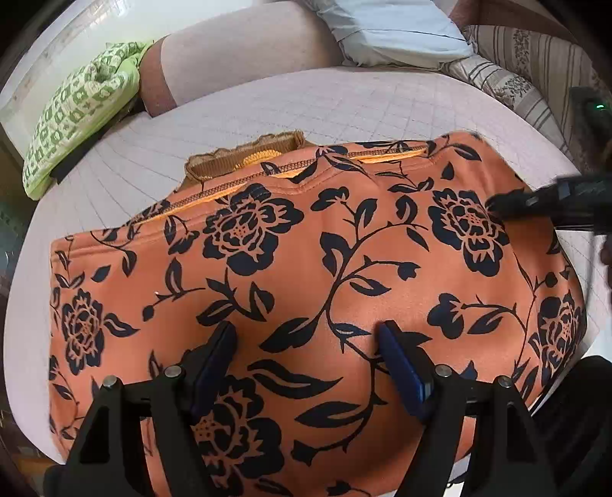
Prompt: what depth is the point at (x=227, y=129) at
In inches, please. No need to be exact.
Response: 11 inches.

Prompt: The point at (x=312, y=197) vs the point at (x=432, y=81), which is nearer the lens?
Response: The point at (x=312, y=197).

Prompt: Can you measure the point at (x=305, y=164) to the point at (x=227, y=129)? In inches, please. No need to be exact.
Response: 7 inches.

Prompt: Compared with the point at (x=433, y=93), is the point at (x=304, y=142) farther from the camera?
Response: No.

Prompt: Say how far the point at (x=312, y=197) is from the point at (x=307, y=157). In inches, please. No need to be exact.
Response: 2 inches.

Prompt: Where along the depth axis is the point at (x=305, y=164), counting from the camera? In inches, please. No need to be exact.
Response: 8 inches.

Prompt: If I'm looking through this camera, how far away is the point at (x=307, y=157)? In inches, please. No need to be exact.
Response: 8 inches.

